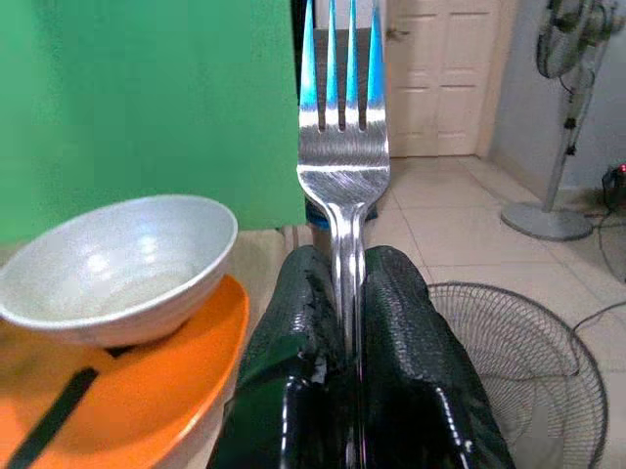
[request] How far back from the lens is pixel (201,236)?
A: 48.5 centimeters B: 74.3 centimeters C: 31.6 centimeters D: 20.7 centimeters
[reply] C: 31.6 centimeters
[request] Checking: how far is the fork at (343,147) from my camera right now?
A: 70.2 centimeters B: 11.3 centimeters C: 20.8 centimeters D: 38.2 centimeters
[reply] B: 11.3 centimeters
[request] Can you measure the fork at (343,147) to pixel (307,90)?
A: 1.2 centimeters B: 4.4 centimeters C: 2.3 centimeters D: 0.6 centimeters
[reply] C: 2.3 centimeters
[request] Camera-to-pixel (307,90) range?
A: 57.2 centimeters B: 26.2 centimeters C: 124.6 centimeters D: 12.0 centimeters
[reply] D: 12.0 centimeters
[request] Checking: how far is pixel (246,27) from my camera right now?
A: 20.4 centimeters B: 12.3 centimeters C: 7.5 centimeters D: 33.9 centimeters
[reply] D: 33.9 centimeters
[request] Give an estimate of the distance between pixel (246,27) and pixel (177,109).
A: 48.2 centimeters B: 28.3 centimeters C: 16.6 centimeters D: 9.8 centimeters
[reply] D: 9.8 centimeters
